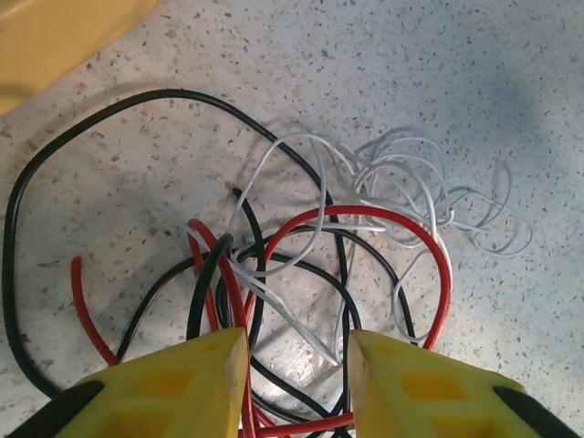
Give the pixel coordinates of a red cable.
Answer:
(383, 214)

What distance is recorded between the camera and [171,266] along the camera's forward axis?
0.142m

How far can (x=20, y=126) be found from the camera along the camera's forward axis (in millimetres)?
127

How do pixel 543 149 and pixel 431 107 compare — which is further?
pixel 543 149

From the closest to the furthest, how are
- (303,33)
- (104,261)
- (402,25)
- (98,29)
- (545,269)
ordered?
1. (98,29)
2. (104,261)
3. (303,33)
4. (402,25)
5. (545,269)

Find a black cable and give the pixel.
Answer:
(51, 148)

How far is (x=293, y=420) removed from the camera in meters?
0.153

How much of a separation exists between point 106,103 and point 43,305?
0.257 feet

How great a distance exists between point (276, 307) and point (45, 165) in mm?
104

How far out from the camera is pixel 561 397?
0.217 m

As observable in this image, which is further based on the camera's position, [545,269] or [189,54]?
[545,269]

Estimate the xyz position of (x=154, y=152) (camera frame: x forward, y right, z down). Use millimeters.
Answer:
(143, -55, -26)

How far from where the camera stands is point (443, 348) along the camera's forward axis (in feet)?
0.615

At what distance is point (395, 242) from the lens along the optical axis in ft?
0.584

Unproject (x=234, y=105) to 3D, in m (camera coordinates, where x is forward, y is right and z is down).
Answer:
(0.156, -0.025, -0.050)

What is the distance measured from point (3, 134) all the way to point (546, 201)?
0.928ft

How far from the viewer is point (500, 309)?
0.669 feet

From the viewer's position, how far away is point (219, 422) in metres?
0.063

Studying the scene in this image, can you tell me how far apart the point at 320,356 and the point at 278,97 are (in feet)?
0.395
